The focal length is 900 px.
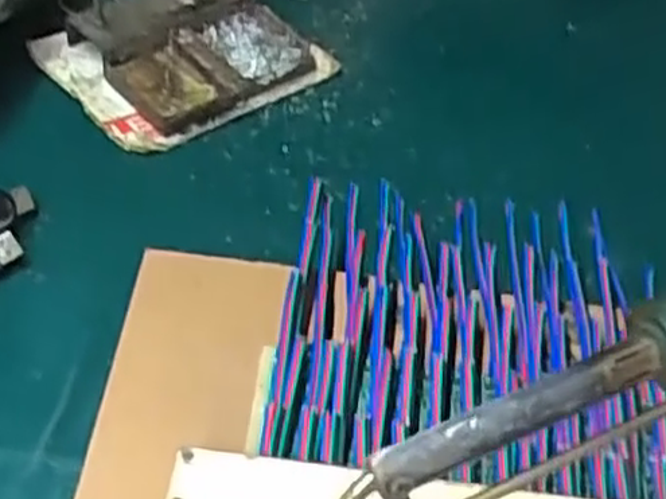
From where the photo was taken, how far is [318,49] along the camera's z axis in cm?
56.0

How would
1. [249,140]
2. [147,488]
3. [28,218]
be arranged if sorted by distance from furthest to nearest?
[249,140] > [28,218] > [147,488]

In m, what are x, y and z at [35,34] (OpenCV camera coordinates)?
(-0.182, -0.131, 0.554)

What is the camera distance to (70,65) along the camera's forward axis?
53.0 centimetres

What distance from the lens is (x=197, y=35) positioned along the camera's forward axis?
54.6 cm

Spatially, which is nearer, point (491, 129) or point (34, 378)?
point (34, 378)

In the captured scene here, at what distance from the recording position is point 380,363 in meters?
0.356

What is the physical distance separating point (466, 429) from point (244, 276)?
178 millimetres

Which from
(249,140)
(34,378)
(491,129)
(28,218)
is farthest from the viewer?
(491,129)

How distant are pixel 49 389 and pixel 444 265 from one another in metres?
0.184

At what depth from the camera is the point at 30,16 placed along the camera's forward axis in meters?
0.552

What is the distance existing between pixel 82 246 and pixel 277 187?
0.358 feet

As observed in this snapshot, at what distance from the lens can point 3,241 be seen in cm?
41.7

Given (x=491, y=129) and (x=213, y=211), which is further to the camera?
(x=491, y=129)

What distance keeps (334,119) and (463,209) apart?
0.443ft

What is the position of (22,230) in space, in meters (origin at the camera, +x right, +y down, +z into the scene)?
(-0.155, -0.010, 0.441)

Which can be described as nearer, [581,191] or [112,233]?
[112,233]

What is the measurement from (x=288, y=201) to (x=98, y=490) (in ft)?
0.687

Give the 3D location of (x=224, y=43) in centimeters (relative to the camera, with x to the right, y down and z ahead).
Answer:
(-6.6, -12.2, 54.8)

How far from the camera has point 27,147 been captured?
1.594 ft

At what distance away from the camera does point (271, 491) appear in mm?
295

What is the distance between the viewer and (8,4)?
21.08 inches

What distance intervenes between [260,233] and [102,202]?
0.083m
